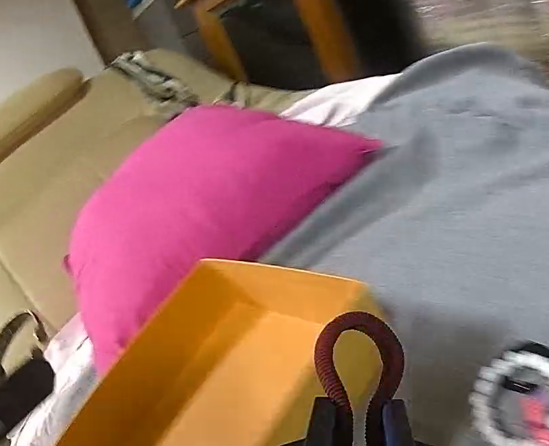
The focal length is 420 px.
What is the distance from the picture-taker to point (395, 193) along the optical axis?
1.530 ft

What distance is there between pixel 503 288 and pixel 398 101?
1.233 ft

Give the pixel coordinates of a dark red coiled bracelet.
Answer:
[360,365]

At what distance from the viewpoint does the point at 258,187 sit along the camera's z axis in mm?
451

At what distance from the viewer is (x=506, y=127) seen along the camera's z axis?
450 mm

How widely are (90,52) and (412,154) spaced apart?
450.0 cm

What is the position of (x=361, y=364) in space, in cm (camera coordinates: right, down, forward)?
(5.2, 8.5, 23.7)

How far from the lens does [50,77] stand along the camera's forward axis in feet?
2.744

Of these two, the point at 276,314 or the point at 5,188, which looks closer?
the point at 276,314

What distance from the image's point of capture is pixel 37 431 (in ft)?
1.409

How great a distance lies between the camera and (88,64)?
395.7cm

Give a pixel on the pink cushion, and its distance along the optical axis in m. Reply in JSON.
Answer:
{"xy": [199, 203], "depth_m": 0.449}

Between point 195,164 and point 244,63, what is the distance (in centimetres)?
70.1

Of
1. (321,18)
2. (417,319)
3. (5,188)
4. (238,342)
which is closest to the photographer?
(417,319)

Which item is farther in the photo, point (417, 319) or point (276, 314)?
point (276, 314)

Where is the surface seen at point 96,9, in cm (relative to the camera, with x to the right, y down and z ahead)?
(-209.0, -246.2, 394.9)

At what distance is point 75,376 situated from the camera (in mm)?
475

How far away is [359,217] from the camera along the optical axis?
1.487 ft

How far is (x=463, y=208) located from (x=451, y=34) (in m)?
0.711

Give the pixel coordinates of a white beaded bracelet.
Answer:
(521, 412)

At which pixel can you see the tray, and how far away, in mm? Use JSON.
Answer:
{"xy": [212, 365], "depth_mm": 352}
